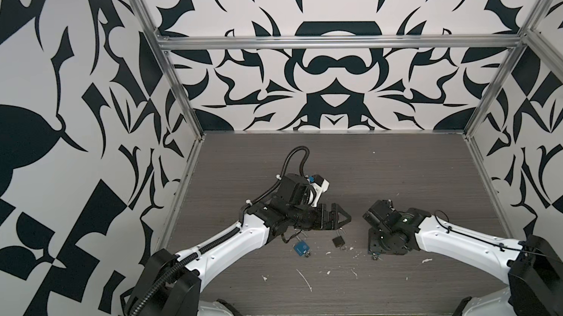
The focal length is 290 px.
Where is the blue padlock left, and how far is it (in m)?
(301, 248), 0.903 m
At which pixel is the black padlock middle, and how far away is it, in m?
(338, 241), 0.926 m
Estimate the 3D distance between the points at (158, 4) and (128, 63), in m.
0.21
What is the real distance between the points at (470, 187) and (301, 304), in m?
0.74
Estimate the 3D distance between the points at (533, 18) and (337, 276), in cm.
99.8
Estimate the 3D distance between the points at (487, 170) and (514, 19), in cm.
56.6
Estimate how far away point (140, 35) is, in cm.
89.8
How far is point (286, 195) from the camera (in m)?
0.65
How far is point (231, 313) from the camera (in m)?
0.65
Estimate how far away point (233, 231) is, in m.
0.54
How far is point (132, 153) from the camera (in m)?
0.86
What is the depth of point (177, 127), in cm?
113.5
